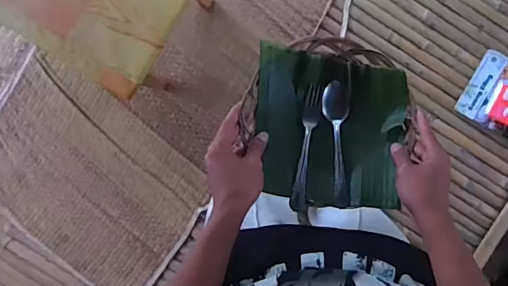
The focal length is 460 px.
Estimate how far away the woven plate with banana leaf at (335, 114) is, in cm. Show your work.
Opposite edges: (304, 37), (304, 213)
Actual size: about 24.9 cm
Size in pixels = 213 - 37 = 176 px
Depth = focal length * actual size / size in pixels = 460 * 24.9 / 176 = 65.1 cm
